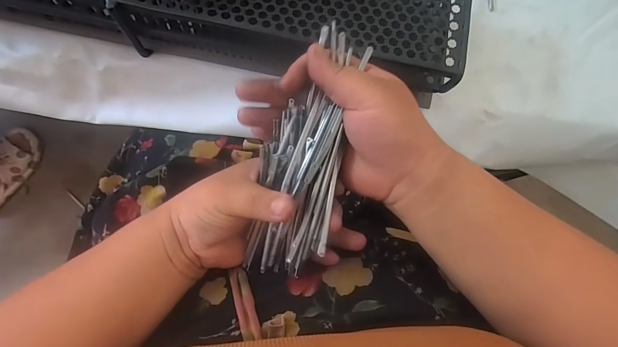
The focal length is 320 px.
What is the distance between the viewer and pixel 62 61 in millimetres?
344

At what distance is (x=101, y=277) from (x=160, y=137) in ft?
0.676

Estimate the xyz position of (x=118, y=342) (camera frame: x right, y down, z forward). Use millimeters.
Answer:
(-129, 114, 216)

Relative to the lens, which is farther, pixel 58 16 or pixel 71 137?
pixel 71 137

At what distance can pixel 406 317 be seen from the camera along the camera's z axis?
236 millimetres

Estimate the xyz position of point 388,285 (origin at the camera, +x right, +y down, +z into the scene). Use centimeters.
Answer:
(6.3, 8.9, 25.4)

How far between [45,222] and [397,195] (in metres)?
0.928

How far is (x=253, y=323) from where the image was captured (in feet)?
0.735

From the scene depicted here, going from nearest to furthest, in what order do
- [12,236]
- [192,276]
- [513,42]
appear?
[192,276], [513,42], [12,236]

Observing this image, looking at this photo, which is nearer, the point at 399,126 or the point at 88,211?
the point at 399,126

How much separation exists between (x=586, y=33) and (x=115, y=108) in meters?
0.592

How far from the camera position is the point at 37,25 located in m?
0.327

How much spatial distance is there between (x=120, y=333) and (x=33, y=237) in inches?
31.42

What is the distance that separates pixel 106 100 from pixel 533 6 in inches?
21.07

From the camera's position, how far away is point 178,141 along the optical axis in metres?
0.372

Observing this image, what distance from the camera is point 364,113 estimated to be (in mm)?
207

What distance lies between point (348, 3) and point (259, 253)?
0.236 meters

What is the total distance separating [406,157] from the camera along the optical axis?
0.209 m

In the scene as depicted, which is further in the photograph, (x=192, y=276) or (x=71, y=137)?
(x=71, y=137)

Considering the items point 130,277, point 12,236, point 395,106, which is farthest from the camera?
point 12,236

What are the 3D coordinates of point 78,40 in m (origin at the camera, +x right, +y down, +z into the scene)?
(-0.248, -0.143, 0.335)

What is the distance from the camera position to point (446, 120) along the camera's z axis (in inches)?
14.57

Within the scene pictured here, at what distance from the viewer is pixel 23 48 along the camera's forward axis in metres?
0.336
